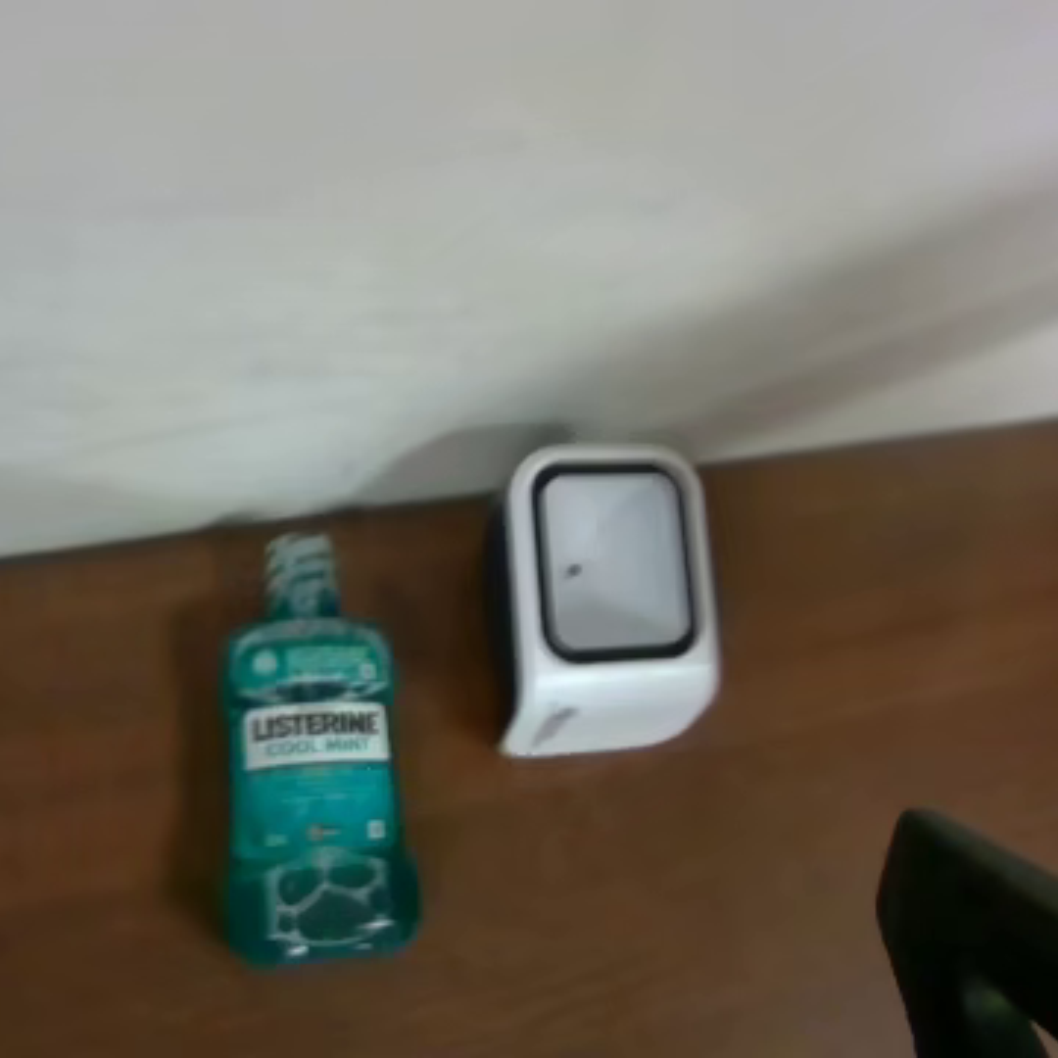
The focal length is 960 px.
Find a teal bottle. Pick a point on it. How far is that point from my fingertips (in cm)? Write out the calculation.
Where the fingertips would meet: pixel (410, 868), depth ≈ 9.5 cm
Teal bottle: pixel (312, 789), depth ≈ 37.9 cm
Forward = object depth - fingertip depth = 37.9 - 9.5 = 28.4 cm
Right of the fingertips ≈ -4.2 cm
Down from the fingertips ≈ 6.9 cm
Straight-line distance = √(forward² + right² + down²) = √(28.4² + (-4.2)² + 6.9²) = 29.5 cm
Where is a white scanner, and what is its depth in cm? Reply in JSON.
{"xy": [609, 598], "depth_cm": 41.0}
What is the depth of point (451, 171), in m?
0.31
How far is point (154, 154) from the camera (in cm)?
27.1
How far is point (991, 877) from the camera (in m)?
0.08
